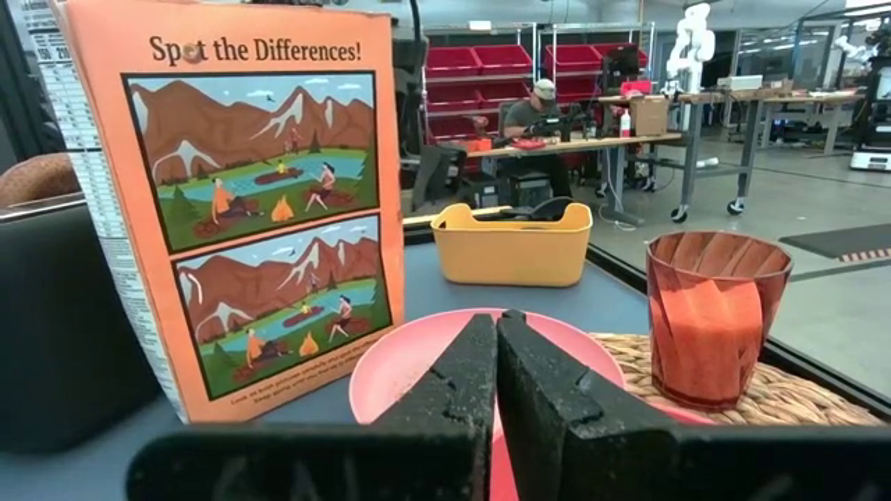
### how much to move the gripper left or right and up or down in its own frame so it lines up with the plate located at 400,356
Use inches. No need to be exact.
left 2 inches, down 6 inches

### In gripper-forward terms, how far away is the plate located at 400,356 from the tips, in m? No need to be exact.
about 0.22 metres

